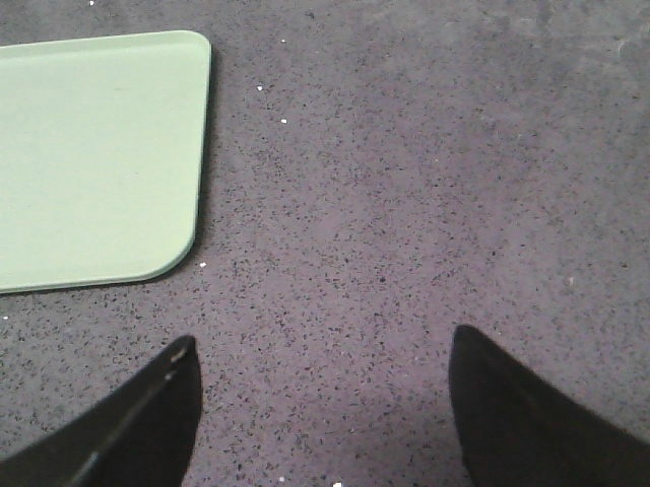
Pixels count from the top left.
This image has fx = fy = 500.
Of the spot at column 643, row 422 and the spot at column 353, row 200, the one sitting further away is the spot at column 353, row 200.
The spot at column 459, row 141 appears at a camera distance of 38 cm.
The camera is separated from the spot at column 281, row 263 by 33 cm.
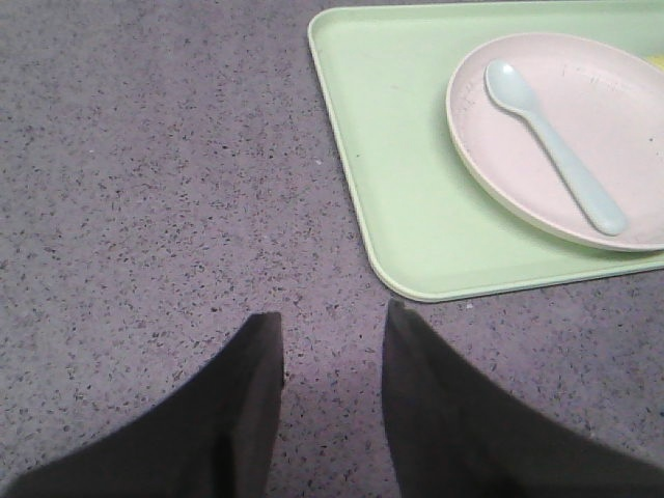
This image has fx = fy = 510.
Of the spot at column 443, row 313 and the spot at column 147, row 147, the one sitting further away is the spot at column 147, row 147.
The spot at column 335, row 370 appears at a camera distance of 27 cm.
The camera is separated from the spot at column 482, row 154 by 36 cm.
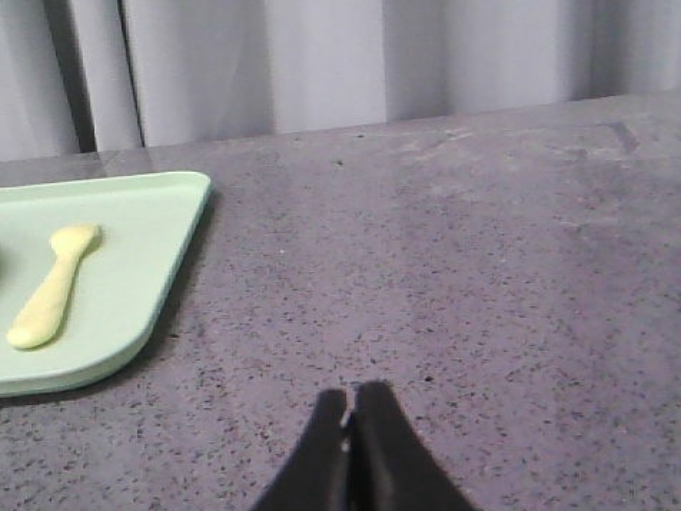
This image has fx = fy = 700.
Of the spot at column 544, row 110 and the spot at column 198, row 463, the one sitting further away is the spot at column 544, row 110.
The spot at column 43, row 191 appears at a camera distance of 53 cm.
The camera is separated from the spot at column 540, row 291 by 34 cm.
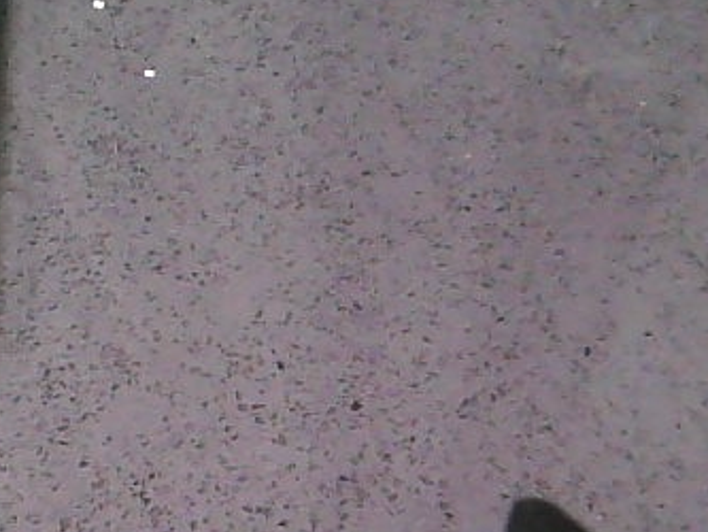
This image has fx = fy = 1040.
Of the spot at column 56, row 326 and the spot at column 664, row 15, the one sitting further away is the spot at column 664, row 15.
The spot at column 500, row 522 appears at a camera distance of 30 cm.
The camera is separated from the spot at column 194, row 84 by 40 cm.
